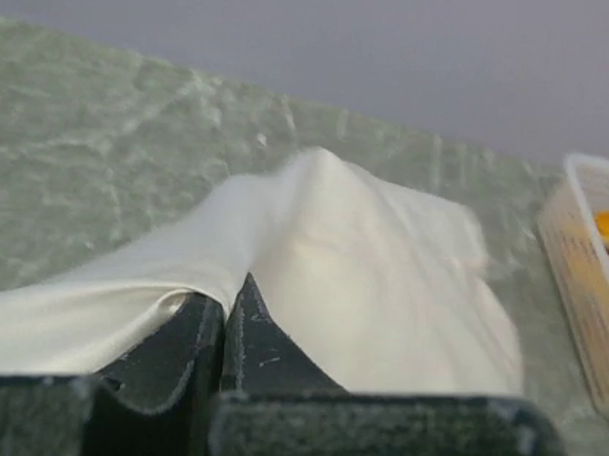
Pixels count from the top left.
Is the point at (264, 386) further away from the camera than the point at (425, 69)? No
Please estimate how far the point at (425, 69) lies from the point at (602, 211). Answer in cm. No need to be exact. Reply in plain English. Around 33 cm.
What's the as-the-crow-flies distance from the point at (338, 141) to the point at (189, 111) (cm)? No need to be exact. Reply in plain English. They're about 20 cm apart.
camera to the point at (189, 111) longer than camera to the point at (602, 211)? No
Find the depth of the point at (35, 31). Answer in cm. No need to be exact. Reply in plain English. About 62 cm.
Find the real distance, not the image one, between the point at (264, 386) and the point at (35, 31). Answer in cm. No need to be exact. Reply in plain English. They're about 67 cm apart.
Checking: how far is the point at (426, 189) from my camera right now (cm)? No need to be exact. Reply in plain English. Looks like 77 cm.
